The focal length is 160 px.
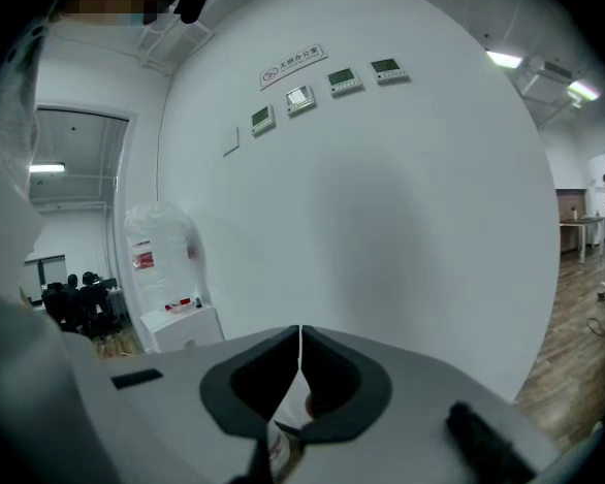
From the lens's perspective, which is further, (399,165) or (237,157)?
(237,157)

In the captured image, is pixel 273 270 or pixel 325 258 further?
pixel 273 270

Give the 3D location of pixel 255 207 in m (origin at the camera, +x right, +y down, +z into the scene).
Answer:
(-0.144, -0.106, 0.463)

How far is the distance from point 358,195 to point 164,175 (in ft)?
3.862

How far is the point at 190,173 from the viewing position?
628 millimetres

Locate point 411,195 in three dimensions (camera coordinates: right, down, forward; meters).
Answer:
(0.231, -0.101, 0.288)

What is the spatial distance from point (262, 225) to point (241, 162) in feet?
0.785

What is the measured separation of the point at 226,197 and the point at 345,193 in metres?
0.410

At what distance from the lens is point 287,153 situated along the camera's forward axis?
0.401 meters

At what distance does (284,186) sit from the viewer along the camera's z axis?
414 millimetres

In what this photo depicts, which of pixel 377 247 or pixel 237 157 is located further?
pixel 237 157

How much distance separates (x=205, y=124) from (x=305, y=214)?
2.263ft

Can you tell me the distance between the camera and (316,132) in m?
0.362

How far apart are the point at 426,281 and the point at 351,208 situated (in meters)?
0.235

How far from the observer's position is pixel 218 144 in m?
0.526

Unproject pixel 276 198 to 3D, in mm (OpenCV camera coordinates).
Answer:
(-74, -123, 428)

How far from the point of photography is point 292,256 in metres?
0.420

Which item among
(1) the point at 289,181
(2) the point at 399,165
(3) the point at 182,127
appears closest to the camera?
(2) the point at 399,165

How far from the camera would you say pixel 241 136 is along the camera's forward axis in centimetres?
47.1

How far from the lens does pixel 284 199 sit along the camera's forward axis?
1.369 feet

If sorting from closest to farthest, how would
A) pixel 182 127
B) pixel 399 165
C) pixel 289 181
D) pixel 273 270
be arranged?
1. pixel 399 165
2. pixel 289 181
3. pixel 273 270
4. pixel 182 127

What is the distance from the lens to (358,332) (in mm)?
355

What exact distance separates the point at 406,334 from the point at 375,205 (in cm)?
32.0
